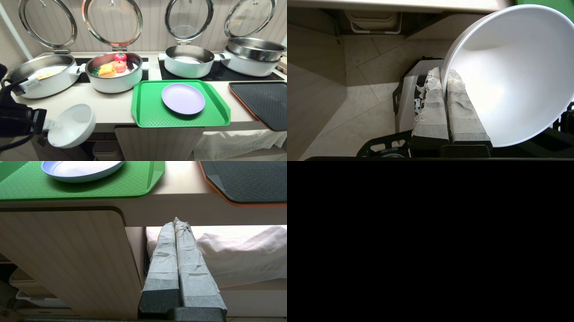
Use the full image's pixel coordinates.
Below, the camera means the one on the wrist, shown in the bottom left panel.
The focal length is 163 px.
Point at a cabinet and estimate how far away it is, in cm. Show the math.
Location: (63, 257)
Edges: (16, 264), (135, 264)
Span in pixels = 135 - 16 = 119 px
Actual span ≈ 39.5 cm
Depth = focal length * actual span / span in pixels = 163 * 39.5 / 119 = 54.1 cm
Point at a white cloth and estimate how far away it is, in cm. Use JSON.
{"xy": [251, 252], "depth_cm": 59.3}
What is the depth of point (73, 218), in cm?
36.8
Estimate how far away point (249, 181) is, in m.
0.327
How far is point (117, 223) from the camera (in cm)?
37.9
